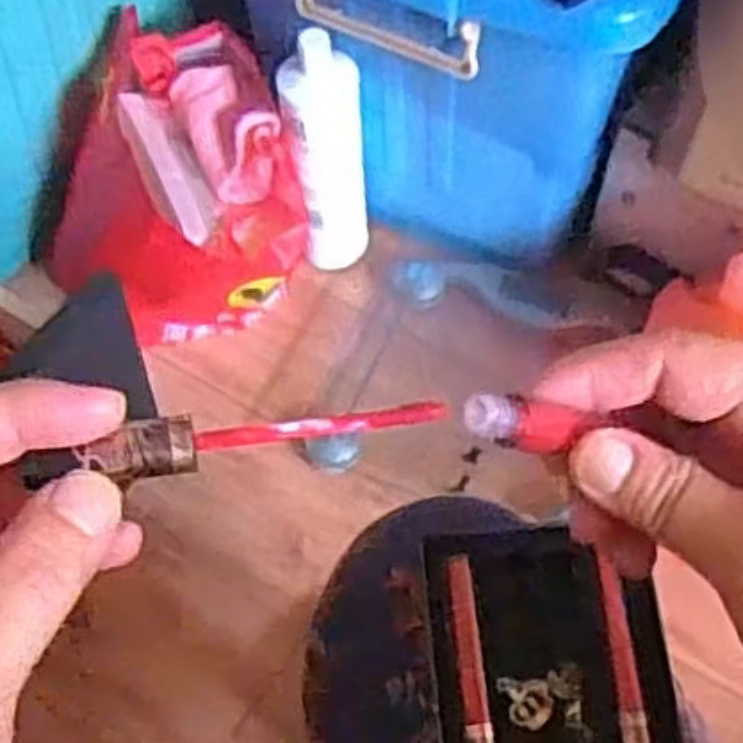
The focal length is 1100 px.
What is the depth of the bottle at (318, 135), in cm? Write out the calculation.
Edge pixels: (307, 27), (353, 265)
Actual size ~ 23.1 cm
Apparent size = sqrt((353 - 307)**2 + (265 - 27)**2) = 242 px
Depth = focal length * actual size / apparent size = 1100 * 23.1 / 242 = 105.0 cm
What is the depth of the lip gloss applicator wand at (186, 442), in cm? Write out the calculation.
Edge pixels: (27, 485), (439, 402)
Actual size ~ 9.7 cm
Apparent size = sqrt((439 - 27)**2 + (485 - 402)**2) = 420 px
Depth = focal length * actual size / apparent size = 1100 * 9.7 / 420 = 25.4 cm
